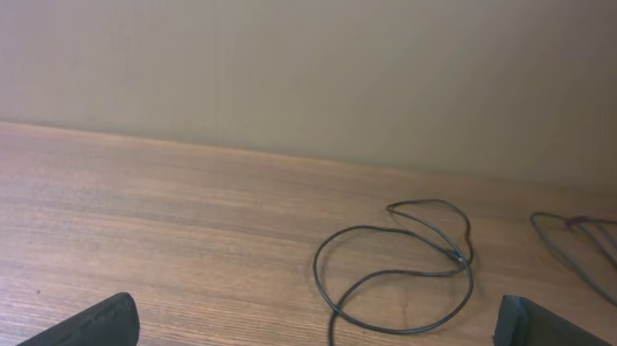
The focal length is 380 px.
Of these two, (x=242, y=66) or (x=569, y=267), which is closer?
(x=569, y=267)

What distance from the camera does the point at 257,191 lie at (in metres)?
0.520

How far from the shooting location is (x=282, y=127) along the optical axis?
63.3 centimetres

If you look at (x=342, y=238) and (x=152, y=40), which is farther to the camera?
(x=152, y=40)

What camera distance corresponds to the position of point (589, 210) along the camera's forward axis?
1.783ft

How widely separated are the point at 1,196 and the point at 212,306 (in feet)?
1.072

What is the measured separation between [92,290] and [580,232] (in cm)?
57.0

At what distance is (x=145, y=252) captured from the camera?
0.391m

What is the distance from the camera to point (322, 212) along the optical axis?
48.2 cm

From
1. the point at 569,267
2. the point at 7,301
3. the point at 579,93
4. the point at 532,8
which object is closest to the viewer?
the point at 7,301

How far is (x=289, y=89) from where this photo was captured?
602 millimetres

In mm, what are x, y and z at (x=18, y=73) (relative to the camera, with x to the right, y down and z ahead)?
(-486, -166, 648)

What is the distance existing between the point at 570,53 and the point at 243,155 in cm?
51.5

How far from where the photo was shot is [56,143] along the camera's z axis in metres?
0.608

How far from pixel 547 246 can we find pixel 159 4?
2.070ft

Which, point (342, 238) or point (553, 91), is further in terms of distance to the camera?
point (553, 91)

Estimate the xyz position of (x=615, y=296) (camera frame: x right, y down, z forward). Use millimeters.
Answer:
(318, 128, 376)

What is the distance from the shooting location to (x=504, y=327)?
0.092m

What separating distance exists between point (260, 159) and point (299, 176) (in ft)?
0.271

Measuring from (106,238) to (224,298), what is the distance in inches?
6.28

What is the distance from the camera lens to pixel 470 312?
34.4 cm

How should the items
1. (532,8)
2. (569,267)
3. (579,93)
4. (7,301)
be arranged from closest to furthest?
(7,301), (569,267), (532,8), (579,93)

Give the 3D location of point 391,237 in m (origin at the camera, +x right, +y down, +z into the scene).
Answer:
(0.098, 0.076, 0.444)
